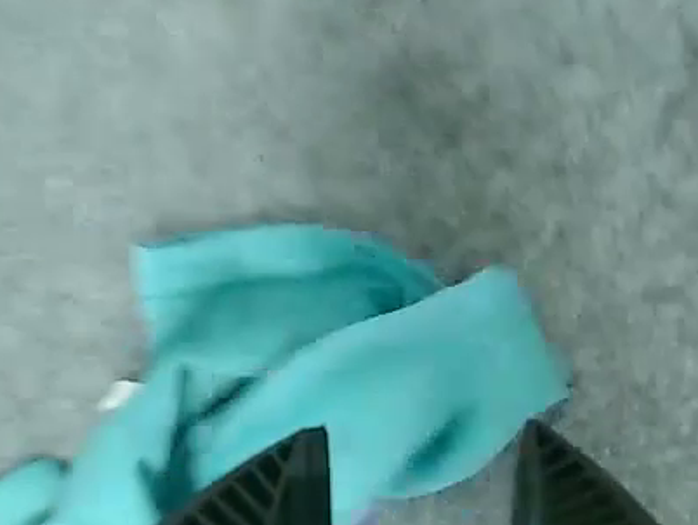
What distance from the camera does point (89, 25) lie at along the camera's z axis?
29.2 cm

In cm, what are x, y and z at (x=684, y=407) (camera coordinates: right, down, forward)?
(10.2, 4.4, 23.3)

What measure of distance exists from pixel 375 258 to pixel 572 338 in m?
0.07

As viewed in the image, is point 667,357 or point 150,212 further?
point 150,212

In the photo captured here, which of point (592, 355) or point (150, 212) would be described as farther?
point (150, 212)

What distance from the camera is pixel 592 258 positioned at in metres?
0.24

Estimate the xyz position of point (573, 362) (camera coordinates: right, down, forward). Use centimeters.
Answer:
(7.0, 3.1, 24.1)

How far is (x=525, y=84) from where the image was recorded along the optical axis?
251 mm

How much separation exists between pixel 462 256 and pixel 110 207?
127mm

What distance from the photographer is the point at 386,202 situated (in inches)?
10.23

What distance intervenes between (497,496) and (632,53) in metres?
0.14

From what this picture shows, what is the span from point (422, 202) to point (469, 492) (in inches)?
3.74

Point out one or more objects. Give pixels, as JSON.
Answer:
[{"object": "crumpled teal shirt", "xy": [342, 343]}]

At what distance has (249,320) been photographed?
253 mm

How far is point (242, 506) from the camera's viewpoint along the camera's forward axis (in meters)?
0.11

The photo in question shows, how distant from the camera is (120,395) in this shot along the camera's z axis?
0.904 ft

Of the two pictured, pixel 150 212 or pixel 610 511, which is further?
pixel 150 212

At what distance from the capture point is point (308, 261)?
25.4 cm
